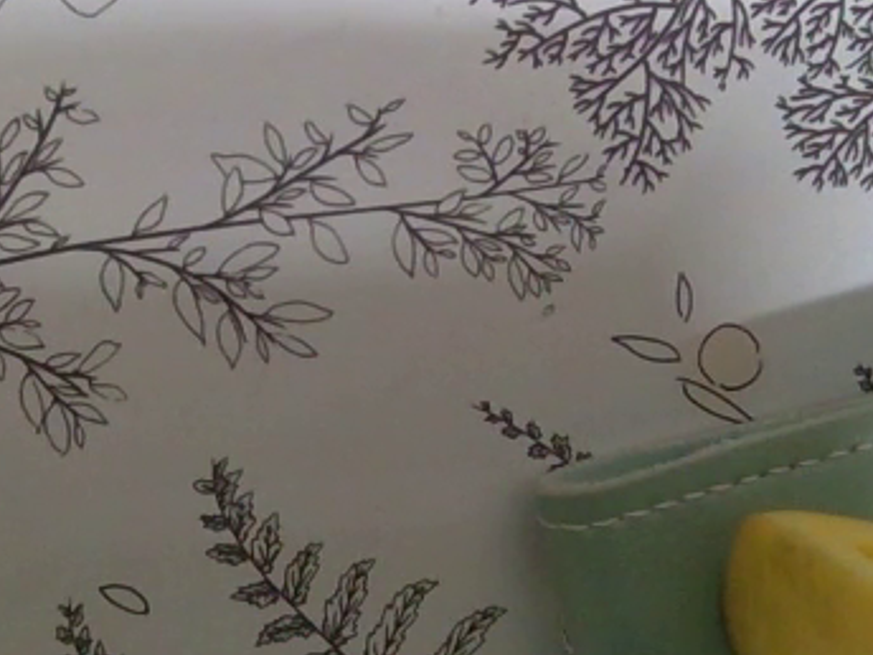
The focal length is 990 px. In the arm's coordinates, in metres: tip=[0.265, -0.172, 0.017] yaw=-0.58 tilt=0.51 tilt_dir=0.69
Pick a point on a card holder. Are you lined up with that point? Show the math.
Card holder: at (663, 597)
Where the gripper would land: (301, 534)
Error right in the picture ≈ 0.034 m
Error up in the picture ≈ -0.004 m
Picture right, in the arm's axes = (cos(yaw), sin(yaw)) = (cos(-0.58), sin(-0.58)) = (0.836, -0.548)
Picture up, in the arm's axes = (-sin(yaw), cos(yaw)) = (0.548, 0.836)
Move = error right × picture right + error up × picture up = 0.034 × (0.836, -0.548) + (-0.004) × (0.548, 0.836) = (0.026, -0.022) m
Target = tip + move = (0.265, -0.172) + (0.026, -0.022) = (0.291, -0.194) m
Distance to move = √(0.026² + (-0.022)²) = 0.034 m
Lined up (within 0.02 m)? 0.034 ≥ 0.02, so no
